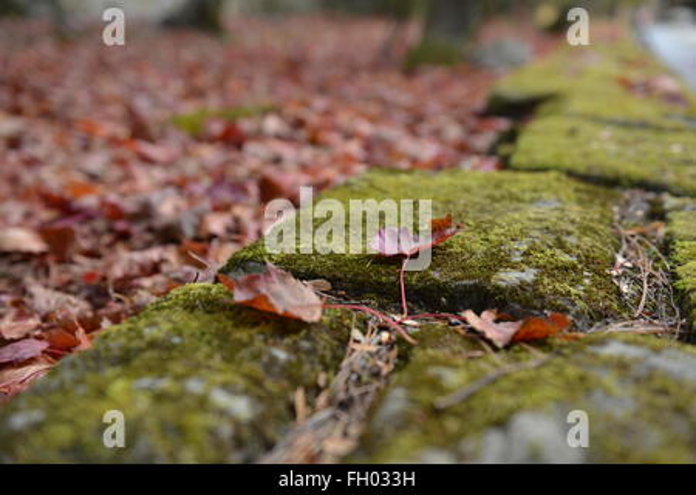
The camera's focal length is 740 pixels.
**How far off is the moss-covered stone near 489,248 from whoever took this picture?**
54.2 cm

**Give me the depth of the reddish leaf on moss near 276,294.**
44.0 cm

